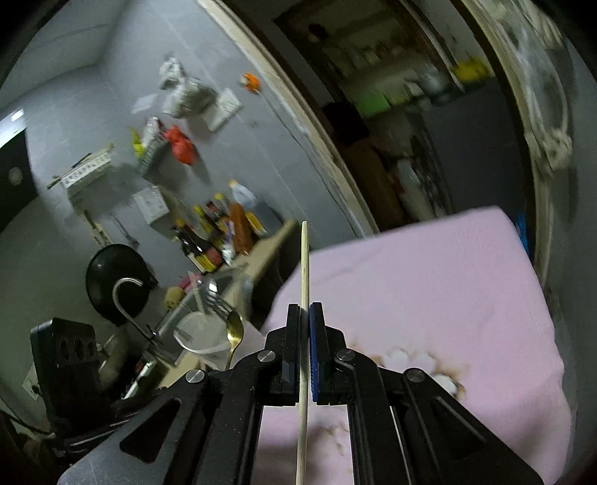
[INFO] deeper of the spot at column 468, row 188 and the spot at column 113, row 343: spot at column 468, row 188
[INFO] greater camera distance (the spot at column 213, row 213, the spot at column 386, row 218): spot at column 386, row 218
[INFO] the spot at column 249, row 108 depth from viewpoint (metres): 0.656
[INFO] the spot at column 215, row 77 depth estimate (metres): 0.600
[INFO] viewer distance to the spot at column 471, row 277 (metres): 0.244
